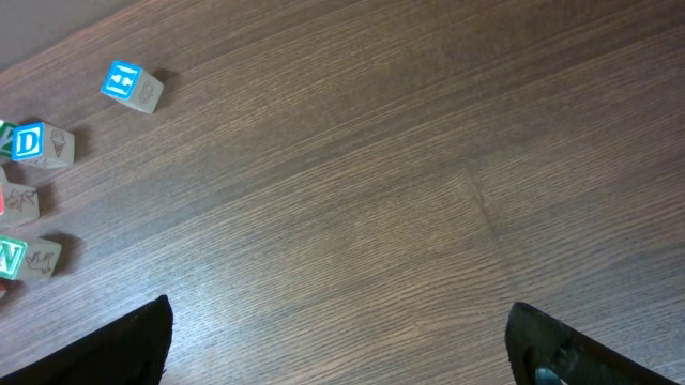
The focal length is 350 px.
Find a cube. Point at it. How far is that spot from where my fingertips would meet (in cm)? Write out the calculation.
Where the fingertips would meet: pixel (338, 318), depth ≈ 9.5 cm
Cube: pixel (132, 86), depth ≈ 28.6 cm
Ahead = object depth − fingertip depth = 28.6 − 9.5 = 19.1 cm
Right of the fingertips ≈ -17.2 cm
Down from the fingertips ≈ -12.2 cm
Straight-line distance = √(ahead² + right² + down²) = √(19.1² + (-17.2)² + (-12.2)²) = 28.5 cm
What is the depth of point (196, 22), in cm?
32.6
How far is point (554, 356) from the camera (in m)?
0.074
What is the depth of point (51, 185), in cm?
31.4
